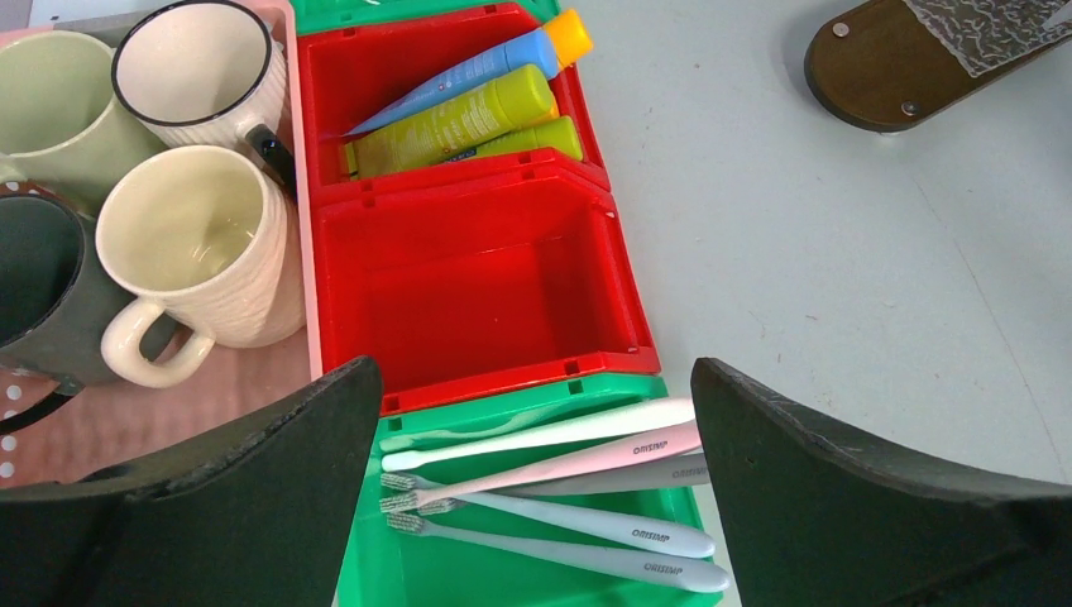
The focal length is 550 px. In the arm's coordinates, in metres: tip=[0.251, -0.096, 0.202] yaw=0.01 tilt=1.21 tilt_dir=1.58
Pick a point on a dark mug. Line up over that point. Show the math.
Dark mug: at (61, 302)
Where the gripper would land: (537, 434)
Gap right in the picture ≈ -0.233 m
Gap up in the picture ≈ 0.057 m
Picture right, in the arm's axes = (cos(yaw), sin(yaw)) = (cos(0.01), sin(0.01)) = (1.000, 0.010)
Picture up, in the arm's axes = (-sin(yaw), cos(yaw)) = (-0.010, 1.000)
Move = gap right × picture right + gap up × picture up = -0.233 × (1.000, 0.010) + 0.057 × (-0.010, 1.000) = (-0.234, 0.055) m
Goal = tip + move = (0.251, -0.096) + (-0.234, 0.055) = (0.017, -0.041) m
Length of the move = √((-0.234)² + 0.055²) = 0.240 m
Already lined up (within 0.02 m)? 0.240 ≥ 0.02, so no
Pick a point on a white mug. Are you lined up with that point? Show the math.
White mug: at (199, 249)
Where the gripper would land: (537, 434)
Gap right in the picture ≈ -0.224 m
Gap up in the picture ≈ 0.121 m
Picture right, in the arm's axes = (cos(yaw), sin(yaw)) = (cos(0.01), sin(0.01)) = (1.000, 0.010)
Picture up, in the arm's axes = (-sin(yaw), cos(yaw)) = (-0.010, 1.000)
Move = gap right × picture right + gap up × picture up = -0.224 × (1.000, 0.010) + 0.121 × (-0.010, 1.000) = (-0.225, 0.119) m
Goal = tip + move = (0.251, -0.096) + (-0.225, 0.119) = (0.026, 0.023) m
Length of the move = √((-0.225)² + 0.119²) = 0.255 m
Lined up (within 0.02 m)? 0.255 ≥ 0.02, so no
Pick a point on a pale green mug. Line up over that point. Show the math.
Pale green mug: at (76, 142)
Where the gripper would land: (537, 434)
Gap right in the picture ≈ -0.251 m
Gap up in the picture ≈ 0.149 m
Picture right, in the arm's axes = (cos(yaw), sin(yaw)) = (cos(0.01), sin(0.01)) = (1.000, 0.010)
Picture up, in the arm's axes = (-sin(yaw), cos(yaw)) = (-0.010, 1.000)
Move = gap right × picture right + gap up × picture up = -0.251 × (1.000, 0.010) + 0.149 × (-0.010, 1.000) = (-0.252, 0.146) m
Goal = tip + move = (0.251, -0.096) + (-0.252, 0.146) = (-0.001, 0.050) m
Length of the move = √((-0.252)² + 0.146²) = 0.291 m
Already lined up (within 0.02 m)? 0.291 ≥ 0.02, so no
